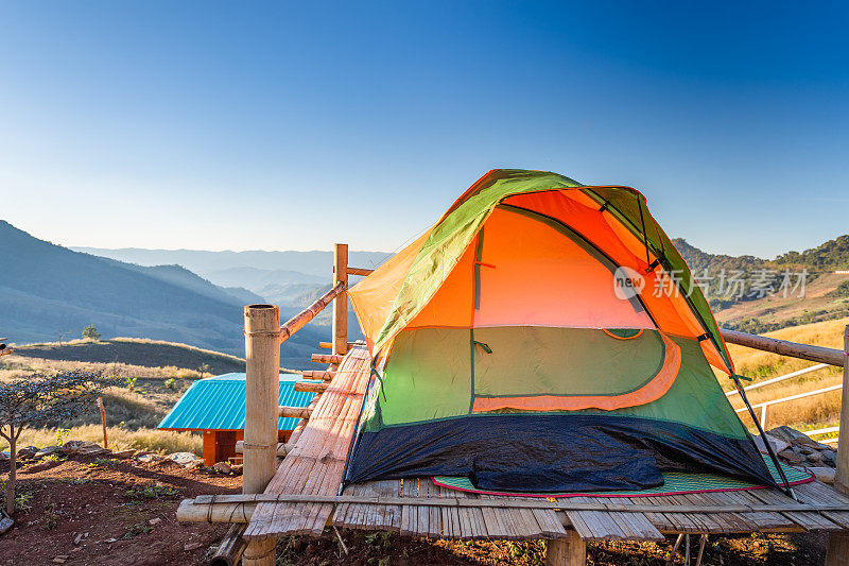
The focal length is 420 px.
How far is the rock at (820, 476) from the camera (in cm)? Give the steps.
Endpoints: (808, 469), (835, 475)
Physical span ≈ 19.7 cm
Apparent span = √((835 - 808)² + (475 - 469)²) = 28 px
Distance = focal length · physical span / apparent span = 420 · 19.7 / 28 = 295.5 cm
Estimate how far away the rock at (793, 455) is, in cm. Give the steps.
Endpoints: (779, 451), (802, 463)
Physical span ≈ 24.3 cm
Apparent span = √((802 - 779)² + (463 - 451)²) = 26 px
Distance = focal length · physical span / apparent span = 420 · 24.3 / 26 = 392.5 cm
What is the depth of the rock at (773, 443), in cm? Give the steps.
Endpoints: (755, 443), (789, 444)
Physical span ≈ 34.5 cm
Apparent span = √((789 - 755)² + (444 - 443)²) = 34 px
Distance = focal length · physical span / apparent span = 420 · 34.5 / 34 = 426.2 cm
